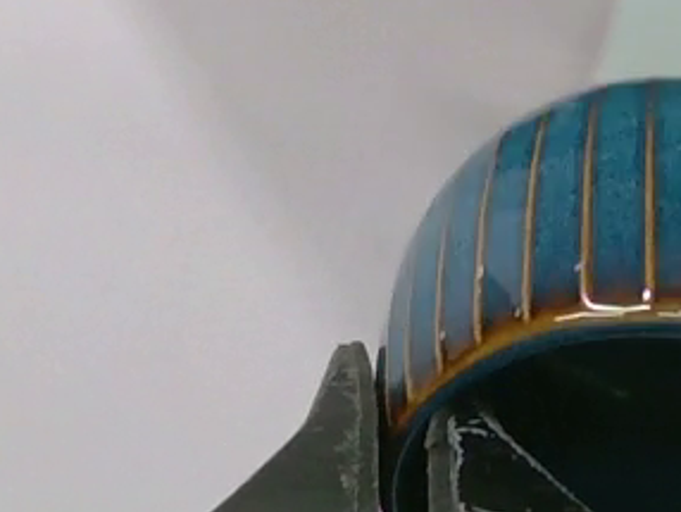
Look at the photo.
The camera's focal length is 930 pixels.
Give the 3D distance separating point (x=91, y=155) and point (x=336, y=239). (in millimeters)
173 mm
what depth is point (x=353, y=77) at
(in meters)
0.659 m
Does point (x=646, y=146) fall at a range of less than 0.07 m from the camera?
no
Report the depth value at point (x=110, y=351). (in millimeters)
614 mm
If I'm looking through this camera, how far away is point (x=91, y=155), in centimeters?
60.7 cm
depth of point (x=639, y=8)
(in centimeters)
69.7 cm
